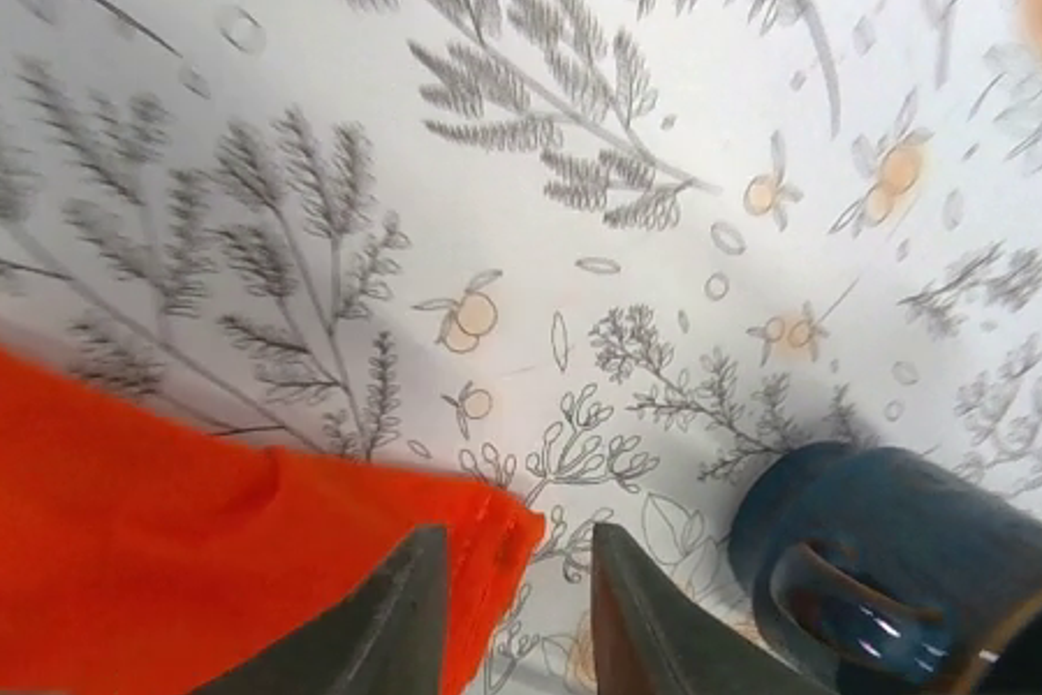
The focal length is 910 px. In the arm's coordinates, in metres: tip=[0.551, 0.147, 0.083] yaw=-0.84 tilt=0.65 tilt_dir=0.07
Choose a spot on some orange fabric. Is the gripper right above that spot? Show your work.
Orange fabric: pixel (3, 527)
Where the gripper would land: (414, 432)
Gap right in the picture ≈ -0.078 m
Gap up in the picture ≈ -0.004 m
Picture right, in the arm's axes = (cos(yaw), sin(yaw)) = (cos(-0.84), sin(-0.84)) = (0.667, -0.745)
Picture up, in the arm's axes = (-sin(yaw), cos(yaw)) = (0.745, 0.667)
Move = gap right · picture right + gap up · picture up = -0.078 · (0.667, -0.745) + (-0.004) · (0.745, 0.667) = (-0.055, 0.055) m
New position = tip + move = (0.551, 0.147) + (-0.055, 0.055) = (0.496, 0.202) m
Length of the move = √((-0.055)² + 0.055²) = 0.078 m
Lined up (within 0.02 m)? 0.078 ≥ 0.02, so no
